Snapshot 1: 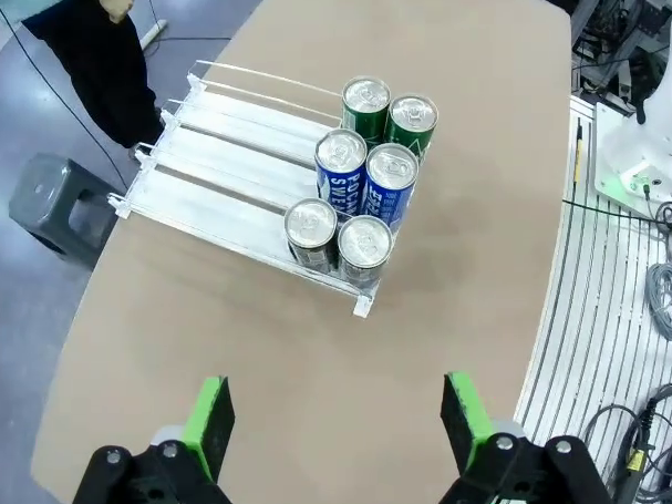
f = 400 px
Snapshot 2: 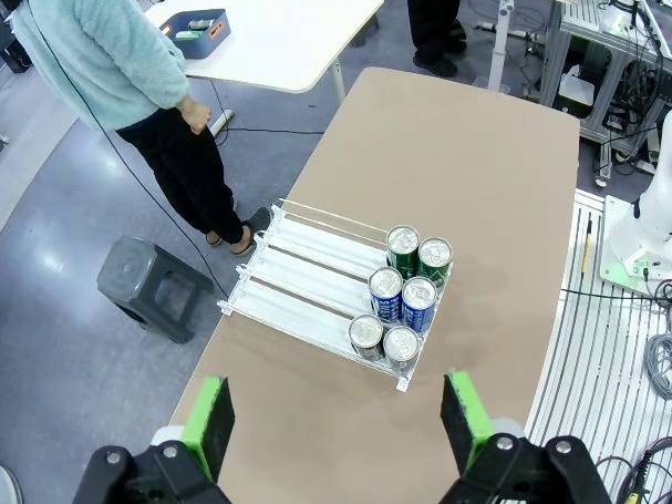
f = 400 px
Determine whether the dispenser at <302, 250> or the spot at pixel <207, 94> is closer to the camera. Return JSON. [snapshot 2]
{"value": "dispenser at <302, 250>"}
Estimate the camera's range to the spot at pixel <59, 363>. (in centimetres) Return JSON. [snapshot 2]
{"value_cm": 172.1}
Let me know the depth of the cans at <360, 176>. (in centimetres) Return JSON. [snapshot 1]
{"value_cm": 39.8}
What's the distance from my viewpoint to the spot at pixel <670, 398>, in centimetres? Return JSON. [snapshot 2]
{"value_cm": 63.1}
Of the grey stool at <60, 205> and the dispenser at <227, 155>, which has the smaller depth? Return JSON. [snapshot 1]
{"value": "dispenser"}
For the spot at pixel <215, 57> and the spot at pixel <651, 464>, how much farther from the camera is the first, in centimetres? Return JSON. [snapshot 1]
{"value_cm": 126.3}
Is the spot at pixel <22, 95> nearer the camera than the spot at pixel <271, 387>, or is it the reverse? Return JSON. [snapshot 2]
{"value": "spot at pixel <271, 387>"}
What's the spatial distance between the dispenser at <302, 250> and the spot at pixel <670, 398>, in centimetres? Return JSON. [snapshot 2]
{"value_cm": 90.6}
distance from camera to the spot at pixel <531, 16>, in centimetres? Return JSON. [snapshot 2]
{"value_cm": 250.5}
